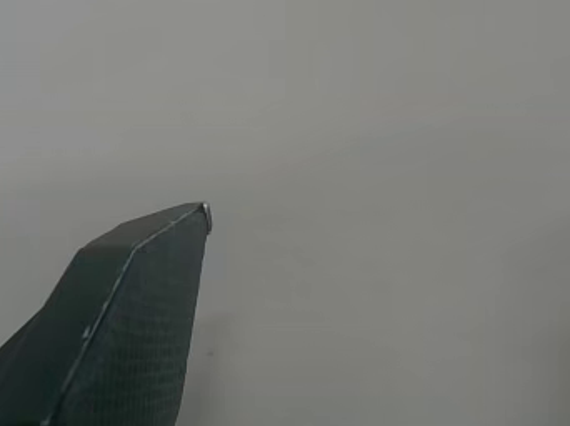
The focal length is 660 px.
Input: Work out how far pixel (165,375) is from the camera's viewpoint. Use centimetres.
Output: It's 8.1 centimetres away.
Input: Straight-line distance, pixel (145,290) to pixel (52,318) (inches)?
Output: approx 0.5 inches
